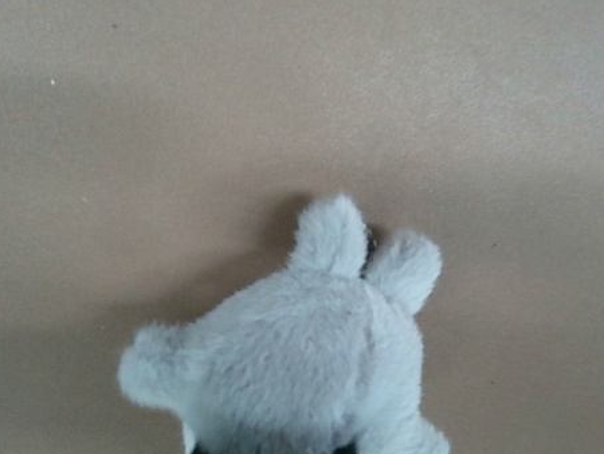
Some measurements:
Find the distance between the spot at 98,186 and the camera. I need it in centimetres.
16.5 cm.
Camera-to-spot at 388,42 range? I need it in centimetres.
16.9 cm.
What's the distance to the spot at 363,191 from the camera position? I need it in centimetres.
17.8 cm.
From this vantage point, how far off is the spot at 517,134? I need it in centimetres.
18.2 cm.
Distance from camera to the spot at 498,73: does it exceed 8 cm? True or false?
True.
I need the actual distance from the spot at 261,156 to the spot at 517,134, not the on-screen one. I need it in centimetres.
9.0 cm.
